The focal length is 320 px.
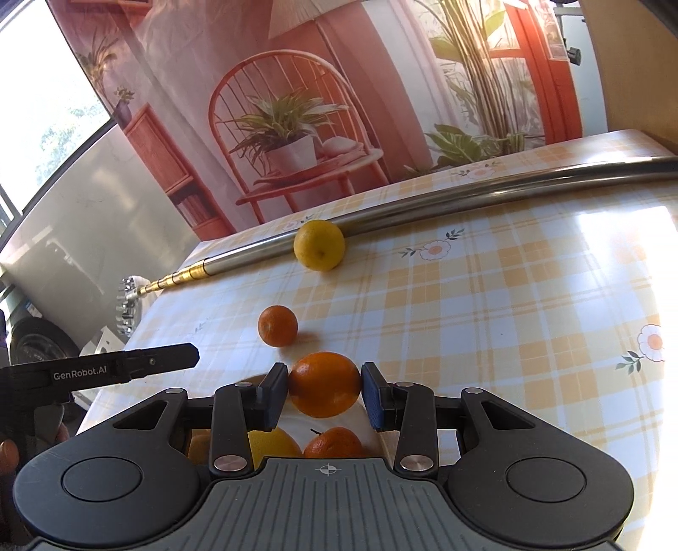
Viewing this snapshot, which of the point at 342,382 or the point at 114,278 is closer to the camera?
the point at 342,382

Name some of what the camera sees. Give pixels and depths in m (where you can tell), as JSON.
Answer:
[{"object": "bowl", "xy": [356, 417], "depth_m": 0.183}, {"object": "larger orange", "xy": [324, 384], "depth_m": 0.128}, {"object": "yellow fruit", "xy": [273, 445]}]

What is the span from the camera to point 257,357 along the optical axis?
0.298 m

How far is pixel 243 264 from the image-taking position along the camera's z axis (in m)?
0.454

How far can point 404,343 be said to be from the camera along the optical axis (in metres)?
0.233

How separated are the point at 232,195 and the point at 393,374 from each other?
0.841 metres

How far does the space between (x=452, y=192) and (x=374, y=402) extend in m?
0.269

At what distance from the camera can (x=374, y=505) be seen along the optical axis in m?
0.047

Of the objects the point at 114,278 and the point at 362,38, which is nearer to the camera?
the point at 362,38

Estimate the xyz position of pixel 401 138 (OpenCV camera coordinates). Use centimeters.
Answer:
(17.4, -36.5, 65.3)

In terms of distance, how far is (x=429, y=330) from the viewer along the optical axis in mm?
229

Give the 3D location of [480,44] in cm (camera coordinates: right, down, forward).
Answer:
(30.7, -49.8, 41.8)

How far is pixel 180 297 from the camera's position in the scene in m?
0.499

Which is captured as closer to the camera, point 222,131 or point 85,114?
point 222,131

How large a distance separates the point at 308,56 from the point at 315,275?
0.539m

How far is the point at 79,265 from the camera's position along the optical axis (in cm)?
109.7

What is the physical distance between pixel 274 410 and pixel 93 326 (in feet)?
5.082

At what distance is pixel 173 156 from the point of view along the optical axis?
2.738 feet
